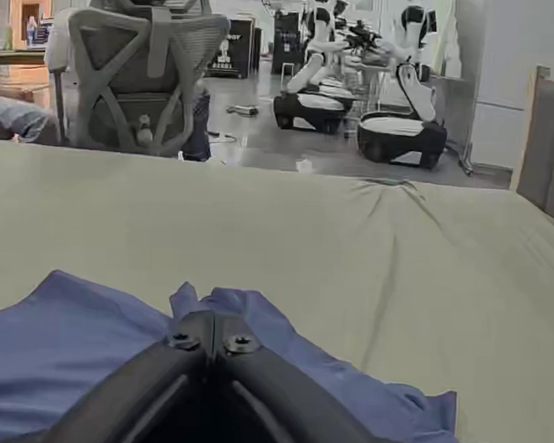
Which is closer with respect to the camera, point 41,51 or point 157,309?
point 157,309

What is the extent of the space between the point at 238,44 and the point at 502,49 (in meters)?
5.716

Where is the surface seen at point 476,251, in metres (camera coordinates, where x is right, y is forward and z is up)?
(0.392, 0.696, -0.072)

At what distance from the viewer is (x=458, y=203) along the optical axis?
3.067 feet

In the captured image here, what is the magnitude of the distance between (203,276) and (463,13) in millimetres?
3629

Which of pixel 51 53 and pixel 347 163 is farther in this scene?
pixel 347 163

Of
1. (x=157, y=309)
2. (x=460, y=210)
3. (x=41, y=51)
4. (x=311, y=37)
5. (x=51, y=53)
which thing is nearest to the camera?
(x=157, y=309)

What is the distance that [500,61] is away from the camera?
256.2cm

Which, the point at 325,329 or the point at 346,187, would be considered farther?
the point at 346,187

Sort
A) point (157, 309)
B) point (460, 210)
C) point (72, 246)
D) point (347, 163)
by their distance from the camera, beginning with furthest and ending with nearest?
point (347, 163)
point (460, 210)
point (72, 246)
point (157, 309)

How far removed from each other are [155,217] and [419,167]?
2.648 meters

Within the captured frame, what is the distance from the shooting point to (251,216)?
2.499 feet

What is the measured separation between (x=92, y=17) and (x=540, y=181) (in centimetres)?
135.1

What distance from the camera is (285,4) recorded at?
708.0 centimetres

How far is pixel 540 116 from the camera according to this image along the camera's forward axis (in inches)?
35.58

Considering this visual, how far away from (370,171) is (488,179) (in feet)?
3.337

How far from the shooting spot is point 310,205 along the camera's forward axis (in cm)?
84.9

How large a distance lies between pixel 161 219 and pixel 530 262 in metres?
0.727

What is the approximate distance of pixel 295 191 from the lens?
919 millimetres

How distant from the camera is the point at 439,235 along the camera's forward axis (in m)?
0.757

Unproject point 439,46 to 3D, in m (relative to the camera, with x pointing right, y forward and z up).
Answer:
(1.542, 3.050, 1.508)

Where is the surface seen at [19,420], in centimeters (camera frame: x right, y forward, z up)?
(-22.4, 27.2, -19.9)

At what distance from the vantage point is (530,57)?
2.492 metres
